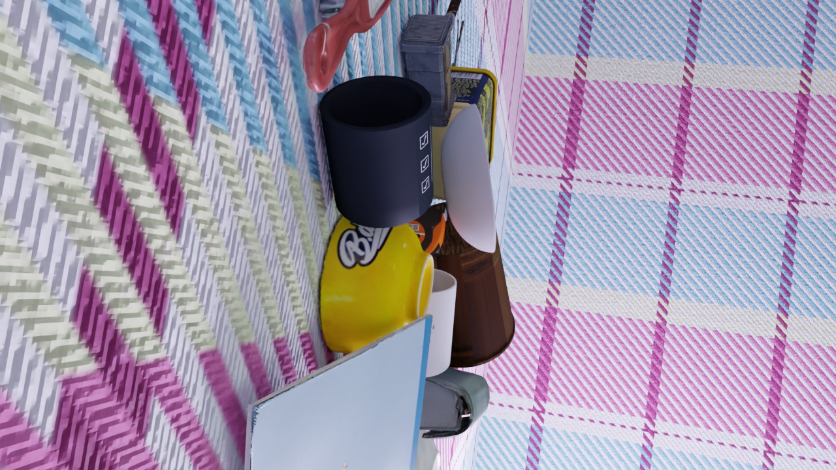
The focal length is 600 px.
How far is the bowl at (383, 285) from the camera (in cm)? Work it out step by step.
Opposite edges: (344, 216), (344, 354)
True size ≈ 10.9 cm
Size in pixels = 354 - 216 = 138 px
Depth = focal length * true size / size in pixels = 600 * 10.9 / 138 = 47.4 cm
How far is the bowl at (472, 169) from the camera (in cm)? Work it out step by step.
Opposite edges: (467, 106), (485, 252)
True size ≈ 14.8 cm
Size in pixels = sqrt((485 - 467)^2 + (252 - 106)^2) = 147 px
Depth = focal length * true size / size in pixels = 600 * 14.8 / 147 = 60.4 cm
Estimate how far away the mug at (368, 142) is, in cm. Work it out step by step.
Opposite edges: (375, 75), (375, 227)
True size ≈ 10.6 cm
Size in pixels = 227 - 75 = 152 px
Depth = focal length * true size / size in pixels = 600 * 10.6 / 152 = 41.8 cm
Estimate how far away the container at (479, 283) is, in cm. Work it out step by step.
Opposite edges: (448, 218), (471, 367)
True size ≈ 18.3 cm
Size in pixels = sqrt((471 - 448)^2 + (367 - 218)^2) = 151 px
Depth = focal length * true size / size in pixels = 600 * 18.3 / 151 = 72.7 cm
